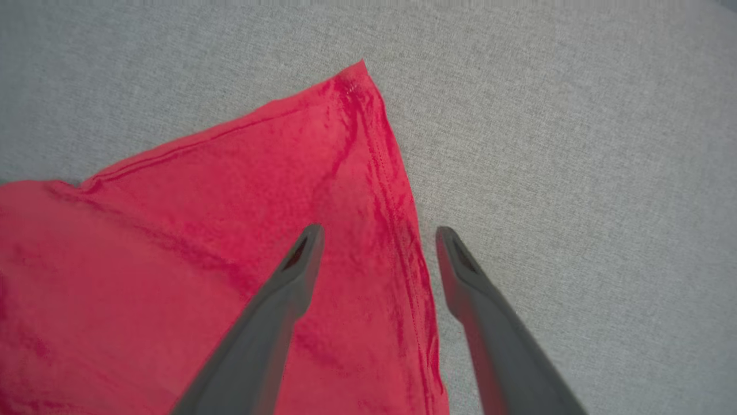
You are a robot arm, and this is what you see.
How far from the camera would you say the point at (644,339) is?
About 7.8 inches.
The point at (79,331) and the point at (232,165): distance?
About 6.1 inches.
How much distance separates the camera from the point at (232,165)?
About 7.1 inches.
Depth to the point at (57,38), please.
About 6.9 inches.
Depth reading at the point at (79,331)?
About 7.1 inches.
